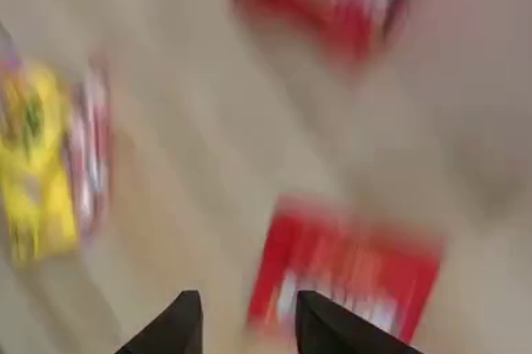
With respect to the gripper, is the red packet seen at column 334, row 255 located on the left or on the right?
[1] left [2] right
2
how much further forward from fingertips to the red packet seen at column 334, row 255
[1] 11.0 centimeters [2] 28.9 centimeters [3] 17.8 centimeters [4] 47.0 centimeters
1
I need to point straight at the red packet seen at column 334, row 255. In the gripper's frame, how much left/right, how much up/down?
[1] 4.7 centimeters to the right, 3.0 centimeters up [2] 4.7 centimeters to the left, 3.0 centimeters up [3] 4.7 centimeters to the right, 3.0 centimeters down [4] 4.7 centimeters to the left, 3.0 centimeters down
3
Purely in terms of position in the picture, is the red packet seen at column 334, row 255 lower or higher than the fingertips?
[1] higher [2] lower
1
